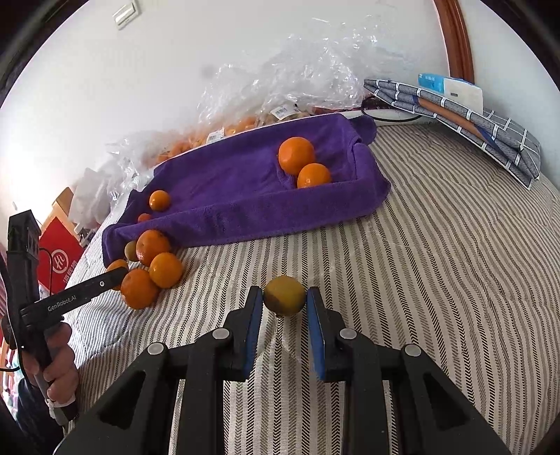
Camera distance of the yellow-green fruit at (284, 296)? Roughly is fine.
around 11 cm
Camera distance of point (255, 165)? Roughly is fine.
around 28 cm
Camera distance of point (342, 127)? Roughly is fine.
around 25 cm
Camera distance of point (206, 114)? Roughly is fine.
around 43 cm
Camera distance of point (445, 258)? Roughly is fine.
around 12 cm
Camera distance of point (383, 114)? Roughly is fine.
around 28 cm
